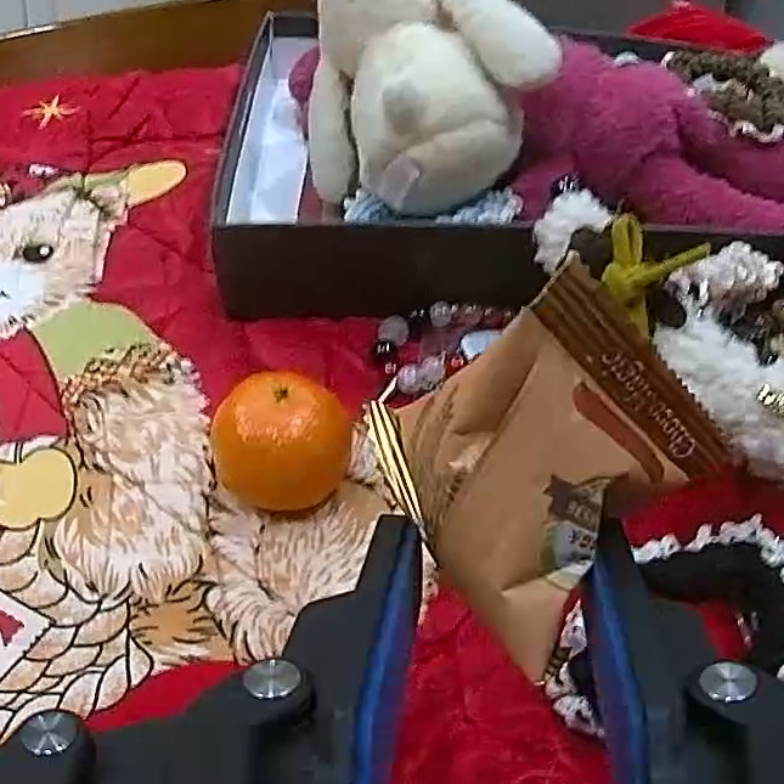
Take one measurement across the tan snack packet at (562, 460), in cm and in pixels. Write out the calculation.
Actual span: about 4.4 cm
Edge pixels: (440, 571), (667, 367)
Span in the image = sqrt((667 - 440)^2 + (571 - 367)^2) = 305 px
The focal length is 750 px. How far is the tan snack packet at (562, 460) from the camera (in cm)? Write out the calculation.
Depth = focal length * actual span / span in the image = 750 * 4.4 / 305 = 10.8 cm
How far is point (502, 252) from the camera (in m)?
0.250
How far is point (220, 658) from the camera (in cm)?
16.1
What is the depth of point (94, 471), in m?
0.193
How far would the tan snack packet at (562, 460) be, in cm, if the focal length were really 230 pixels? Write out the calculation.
Depth = focal length * actual span / span in the image = 230 * 4.4 / 305 = 3.3 cm
